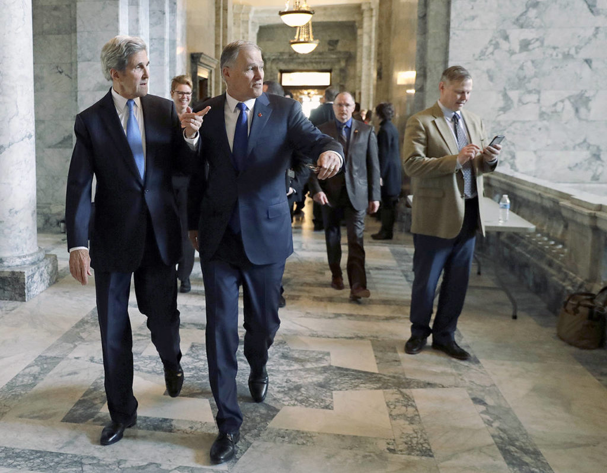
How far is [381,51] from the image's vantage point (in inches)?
624

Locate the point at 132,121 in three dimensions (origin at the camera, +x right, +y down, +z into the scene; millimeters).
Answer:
(-823, -553, 3162)

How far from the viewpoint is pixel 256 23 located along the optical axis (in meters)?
23.4

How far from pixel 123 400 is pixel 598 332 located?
136 inches

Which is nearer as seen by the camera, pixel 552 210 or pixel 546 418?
pixel 546 418

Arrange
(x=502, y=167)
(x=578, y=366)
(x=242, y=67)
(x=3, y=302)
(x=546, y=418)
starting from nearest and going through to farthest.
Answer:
(x=242, y=67), (x=546, y=418), (x=578, y=366), (x=3, y=302), (x=502, y=167)

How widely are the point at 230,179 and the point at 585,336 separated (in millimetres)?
3123

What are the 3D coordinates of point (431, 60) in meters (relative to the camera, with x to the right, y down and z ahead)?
(1.83, -2.52, 9.39)

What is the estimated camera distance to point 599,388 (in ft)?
13.6

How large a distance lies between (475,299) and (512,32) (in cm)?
433

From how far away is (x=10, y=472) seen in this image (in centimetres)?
300

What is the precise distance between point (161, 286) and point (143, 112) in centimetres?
88

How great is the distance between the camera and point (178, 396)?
3869 millimetres

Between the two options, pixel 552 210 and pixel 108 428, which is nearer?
pixel 108 428

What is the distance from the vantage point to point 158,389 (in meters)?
3.97

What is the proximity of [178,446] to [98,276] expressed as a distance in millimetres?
933

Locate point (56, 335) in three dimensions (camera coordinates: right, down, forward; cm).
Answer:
(-187, 75, 496)

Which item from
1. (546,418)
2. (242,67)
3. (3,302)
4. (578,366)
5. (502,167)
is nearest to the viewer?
(242,67)

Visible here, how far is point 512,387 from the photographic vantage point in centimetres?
414

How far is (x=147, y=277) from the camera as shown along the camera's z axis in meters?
3.34

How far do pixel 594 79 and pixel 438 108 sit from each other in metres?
5.36

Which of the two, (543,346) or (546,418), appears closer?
(546,418)

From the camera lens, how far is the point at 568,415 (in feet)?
12.2
